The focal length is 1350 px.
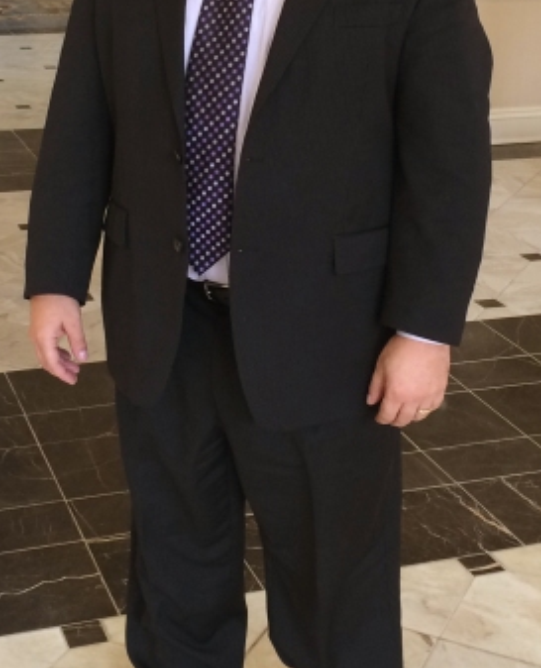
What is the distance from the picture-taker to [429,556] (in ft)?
11.2

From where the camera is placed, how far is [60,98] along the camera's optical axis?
2.13 m

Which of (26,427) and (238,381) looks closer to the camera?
(238,381)

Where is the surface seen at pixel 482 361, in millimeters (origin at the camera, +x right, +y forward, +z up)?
(735, 4706, -95)

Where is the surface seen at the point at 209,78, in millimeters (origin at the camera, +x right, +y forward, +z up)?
(-89, 1934, 370)

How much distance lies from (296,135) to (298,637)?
2.91ft

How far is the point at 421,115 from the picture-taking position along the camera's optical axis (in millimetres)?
1883

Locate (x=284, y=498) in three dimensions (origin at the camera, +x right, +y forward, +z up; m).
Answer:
(0.02, 2.18, -0.26)

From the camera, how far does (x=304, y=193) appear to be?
192 cm

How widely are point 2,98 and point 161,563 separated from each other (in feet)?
23.1

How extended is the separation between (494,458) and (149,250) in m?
2.17

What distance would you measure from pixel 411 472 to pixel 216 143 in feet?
6.86

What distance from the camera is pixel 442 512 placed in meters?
3.65

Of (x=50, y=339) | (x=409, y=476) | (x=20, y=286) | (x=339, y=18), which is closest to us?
(x=339, y=18)

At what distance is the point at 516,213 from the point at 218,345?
4676 mm

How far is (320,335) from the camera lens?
6.59 feet

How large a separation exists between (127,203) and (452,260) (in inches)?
20.1

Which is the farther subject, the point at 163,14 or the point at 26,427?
the point at 26,427

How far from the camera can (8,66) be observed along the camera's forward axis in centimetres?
1008

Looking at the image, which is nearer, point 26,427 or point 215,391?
point 215,391

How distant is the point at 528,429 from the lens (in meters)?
4.19

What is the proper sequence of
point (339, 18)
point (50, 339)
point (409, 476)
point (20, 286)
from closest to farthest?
point (339, 18) → point (50, 339) → point (409, 476) → point (20, 286)

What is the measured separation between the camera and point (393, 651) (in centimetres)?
227
